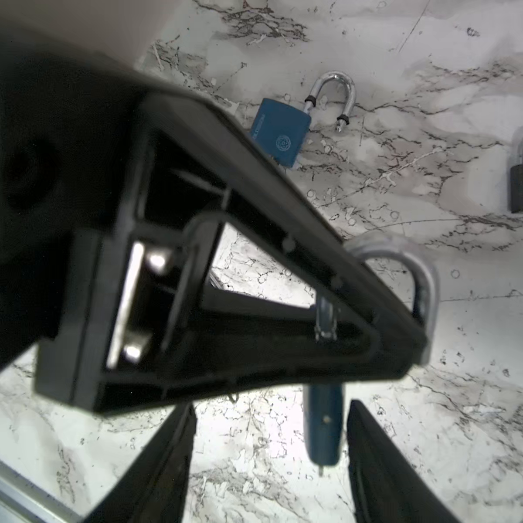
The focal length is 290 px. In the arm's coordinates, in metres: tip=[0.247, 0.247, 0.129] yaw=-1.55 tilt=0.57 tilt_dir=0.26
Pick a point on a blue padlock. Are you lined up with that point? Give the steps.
Blue padlock: pixel (322, 431)
Going straight down, the gripper lands at: (295, 341)
Gap right in the picture ≈ 0.017 m
Gap up in the picture ≈ -0.001 m
Picture right, in the arm's axes = (cos(yaw), sin(yaw)) = (cos(-1.55), sin(-1.55)) = (0.021, -1.000)
Picture up, in the arm's axes = (-sin(yaw), cos(yaw)) = (1.000, 0.021)
Move = gap right × picture right + gap up × picture up = 0.017 × (0.021, -1.000) + (-0.001) × (1.000, 0.021) = (-0.001, -0.017) m
New position = tip + move = (0.247, 0.247) + (-0.001, -0.017) = (0.246, 0.230) m
Length of the move = √((-0.001)² + (-0.017)²) = 0.017 m
Lined up (within 0.02 m)? 0.017 < 0.02, so yes
